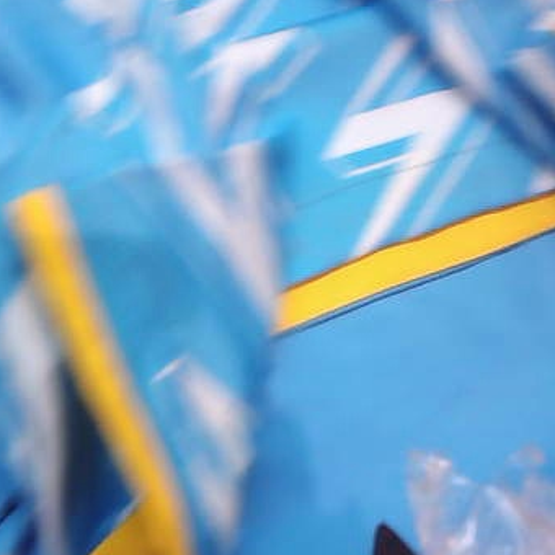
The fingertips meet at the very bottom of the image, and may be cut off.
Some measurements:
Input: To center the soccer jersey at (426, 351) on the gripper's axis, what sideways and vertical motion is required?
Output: Right by 10.3cm, then down by 9.2cm
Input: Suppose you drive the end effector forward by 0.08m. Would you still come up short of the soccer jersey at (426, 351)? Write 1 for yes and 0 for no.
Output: 1
